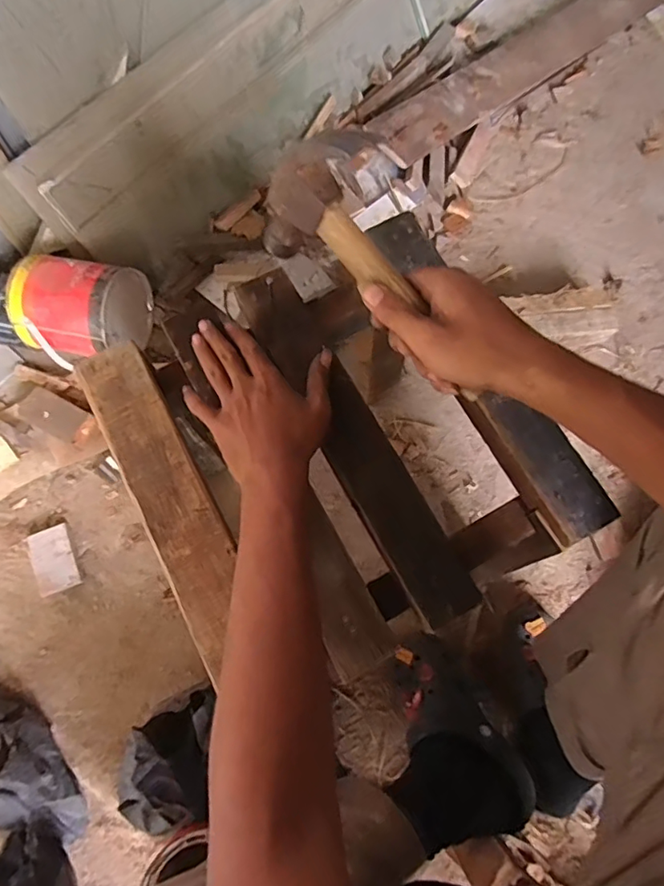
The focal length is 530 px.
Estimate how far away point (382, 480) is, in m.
0.470
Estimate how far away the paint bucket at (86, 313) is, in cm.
84.5
